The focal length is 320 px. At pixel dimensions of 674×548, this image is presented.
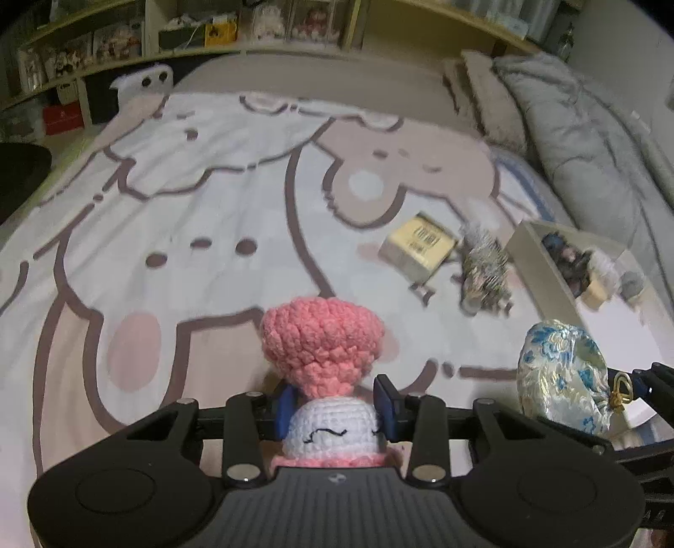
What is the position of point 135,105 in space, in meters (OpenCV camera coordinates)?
(-0.362, -0.367, 0.392)

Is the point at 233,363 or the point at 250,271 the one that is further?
the point at 250,271

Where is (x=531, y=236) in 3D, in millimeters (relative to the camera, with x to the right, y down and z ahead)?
(225, -84, 307)

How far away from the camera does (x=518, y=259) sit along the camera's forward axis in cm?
33.6

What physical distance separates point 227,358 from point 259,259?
0.323 ft

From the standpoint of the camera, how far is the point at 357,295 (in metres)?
0.264

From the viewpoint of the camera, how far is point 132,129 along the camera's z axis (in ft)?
1.168

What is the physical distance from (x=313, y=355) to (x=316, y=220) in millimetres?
207

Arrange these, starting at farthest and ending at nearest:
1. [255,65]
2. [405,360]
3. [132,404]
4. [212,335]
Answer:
[255,65], [405,360], [212,335], [132,404]

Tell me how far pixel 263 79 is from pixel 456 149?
46.7 centimetres

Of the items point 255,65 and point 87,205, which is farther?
point 255,65

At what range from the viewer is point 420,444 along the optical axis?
0.240 ft

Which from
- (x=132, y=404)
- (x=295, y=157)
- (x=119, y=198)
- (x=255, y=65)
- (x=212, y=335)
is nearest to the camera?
(x=132, y=404)

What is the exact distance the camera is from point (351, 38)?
2.446ft

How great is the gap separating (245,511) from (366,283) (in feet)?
0.783

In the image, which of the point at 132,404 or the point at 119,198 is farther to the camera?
the point at 119,198

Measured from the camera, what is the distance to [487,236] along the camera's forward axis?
30.7 cm

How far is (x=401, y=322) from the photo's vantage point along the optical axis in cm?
25.9

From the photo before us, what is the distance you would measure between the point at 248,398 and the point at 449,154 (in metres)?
0.521

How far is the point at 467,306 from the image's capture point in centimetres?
28.7

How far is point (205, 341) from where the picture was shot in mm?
208

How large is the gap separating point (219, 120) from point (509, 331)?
49.1 cm

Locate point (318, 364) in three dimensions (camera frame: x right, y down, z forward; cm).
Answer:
(-0.8, 2.3, 13.0)
